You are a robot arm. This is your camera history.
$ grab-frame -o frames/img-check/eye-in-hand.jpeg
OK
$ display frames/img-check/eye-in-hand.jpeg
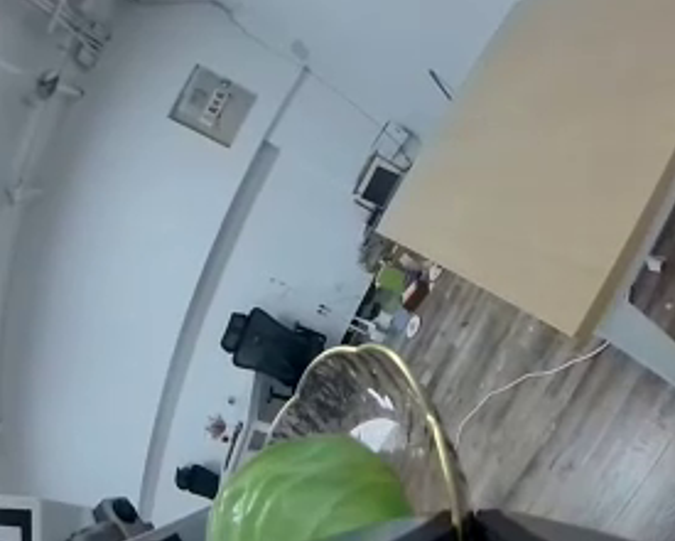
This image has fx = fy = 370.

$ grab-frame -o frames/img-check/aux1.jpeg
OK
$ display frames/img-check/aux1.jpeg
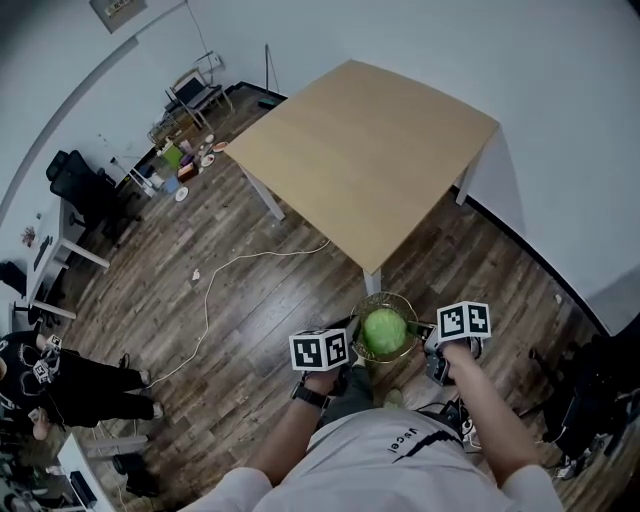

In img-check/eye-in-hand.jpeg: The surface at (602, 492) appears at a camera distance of 0.75 m.
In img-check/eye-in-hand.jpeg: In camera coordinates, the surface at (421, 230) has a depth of 0.86 m.
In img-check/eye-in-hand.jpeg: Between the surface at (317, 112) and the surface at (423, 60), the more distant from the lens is the surface at (317, 112).
